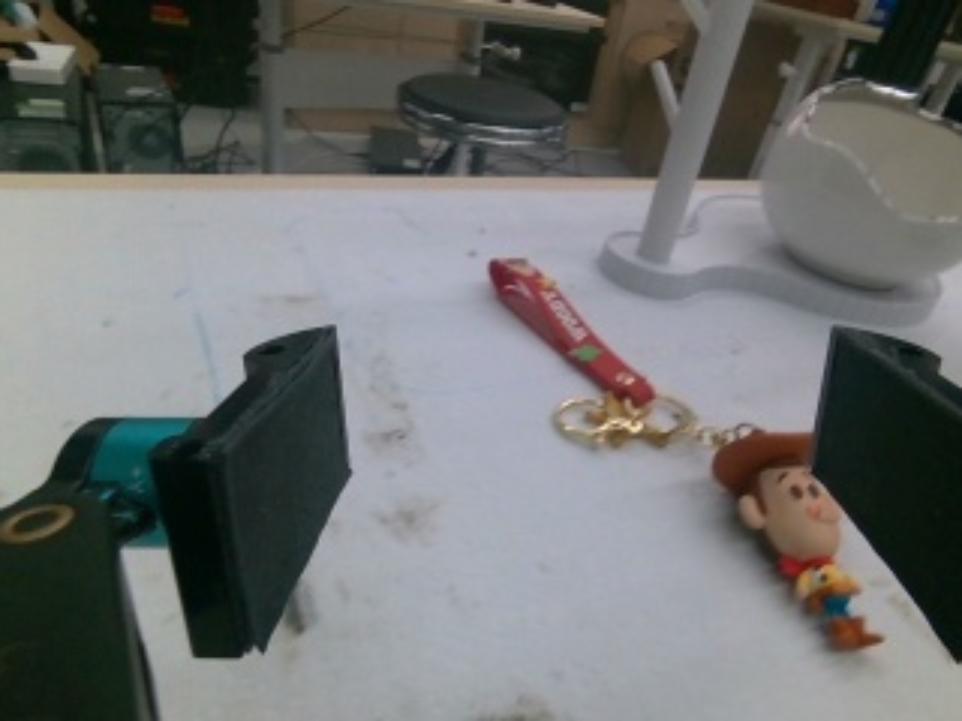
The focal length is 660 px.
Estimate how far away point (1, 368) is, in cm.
22.3
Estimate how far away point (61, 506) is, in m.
0.063
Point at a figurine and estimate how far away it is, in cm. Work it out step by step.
Location: (792, 509)
Edges: (753, 435), (842, 648)
Span in pixels = sqrt((842 - 753)^2 + (648 - 435)^2) = 231 px
Real span: about 6.9 cm
Distance from the camera = focal length * real span / span in pixels = 660 * 6.9 / 231 = 19.7 cm
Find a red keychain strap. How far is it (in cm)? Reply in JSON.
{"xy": [530, 292], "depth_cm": 31.1}
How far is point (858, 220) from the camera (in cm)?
35.8
